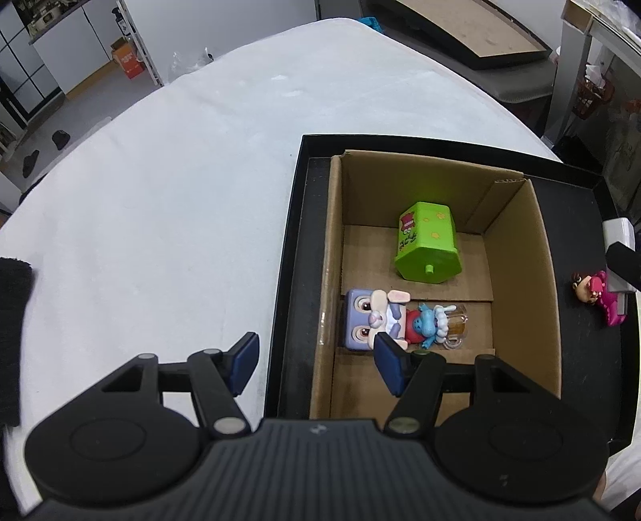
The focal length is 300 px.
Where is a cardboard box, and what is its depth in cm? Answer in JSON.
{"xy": [517, 257], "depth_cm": 19.6}
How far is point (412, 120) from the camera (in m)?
0.344
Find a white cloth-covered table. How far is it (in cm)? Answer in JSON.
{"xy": [180, 192], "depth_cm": 33.2}
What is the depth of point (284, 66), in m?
0.425
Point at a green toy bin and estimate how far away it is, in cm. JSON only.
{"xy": [427, 243], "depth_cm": 20.8}
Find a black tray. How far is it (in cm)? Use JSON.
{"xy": [295, 257], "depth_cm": 27.7}
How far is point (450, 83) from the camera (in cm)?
36.9
